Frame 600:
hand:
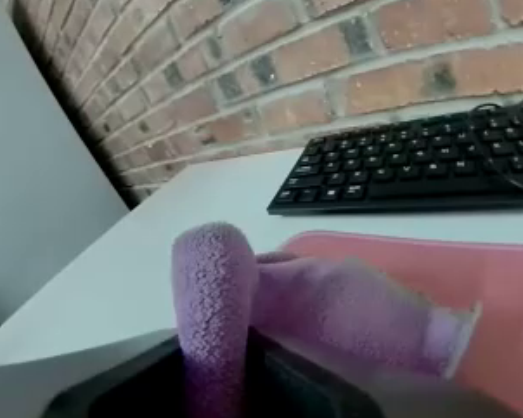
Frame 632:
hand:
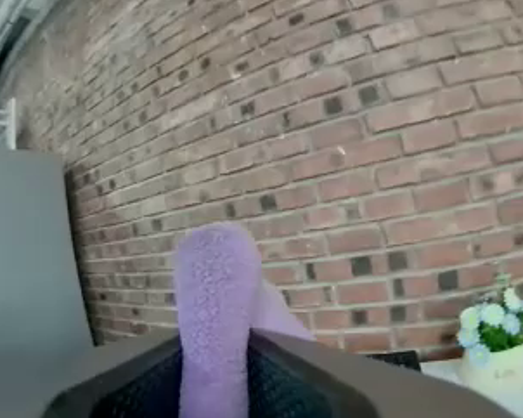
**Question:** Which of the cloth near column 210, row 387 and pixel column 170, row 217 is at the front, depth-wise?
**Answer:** cloth near column 210, row 387

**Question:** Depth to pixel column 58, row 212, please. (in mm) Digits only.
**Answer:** 794

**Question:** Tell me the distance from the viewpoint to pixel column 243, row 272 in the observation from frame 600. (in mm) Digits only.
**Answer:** 96

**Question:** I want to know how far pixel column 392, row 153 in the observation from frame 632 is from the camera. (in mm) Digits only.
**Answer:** 526

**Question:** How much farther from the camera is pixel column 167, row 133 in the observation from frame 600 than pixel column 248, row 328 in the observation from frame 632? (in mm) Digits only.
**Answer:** 405

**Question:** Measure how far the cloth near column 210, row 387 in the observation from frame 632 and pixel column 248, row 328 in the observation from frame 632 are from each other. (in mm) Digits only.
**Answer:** 26

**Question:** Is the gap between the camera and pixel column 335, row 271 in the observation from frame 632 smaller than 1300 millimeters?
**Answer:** yep

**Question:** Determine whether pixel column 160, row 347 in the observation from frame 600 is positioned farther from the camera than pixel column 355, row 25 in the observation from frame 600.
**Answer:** nope

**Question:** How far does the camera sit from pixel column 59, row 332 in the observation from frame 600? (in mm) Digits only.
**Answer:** 215

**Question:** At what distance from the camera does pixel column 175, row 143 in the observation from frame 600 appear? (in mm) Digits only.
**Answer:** 509

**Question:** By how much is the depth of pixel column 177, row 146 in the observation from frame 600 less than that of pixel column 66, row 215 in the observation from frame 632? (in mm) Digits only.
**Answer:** 312

